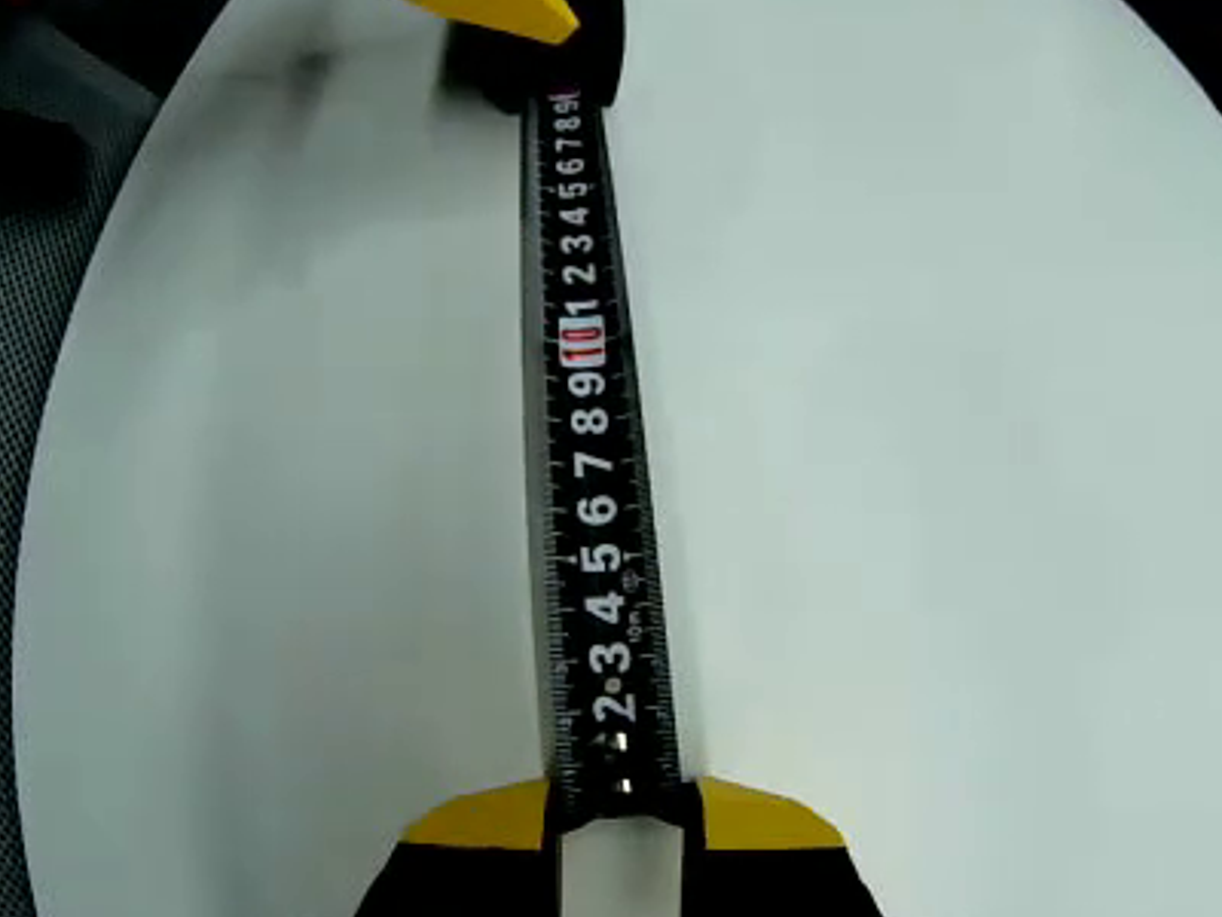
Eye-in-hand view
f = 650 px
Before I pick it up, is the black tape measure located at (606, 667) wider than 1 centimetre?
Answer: Yes
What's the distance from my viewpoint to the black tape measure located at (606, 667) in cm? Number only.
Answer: 11.5
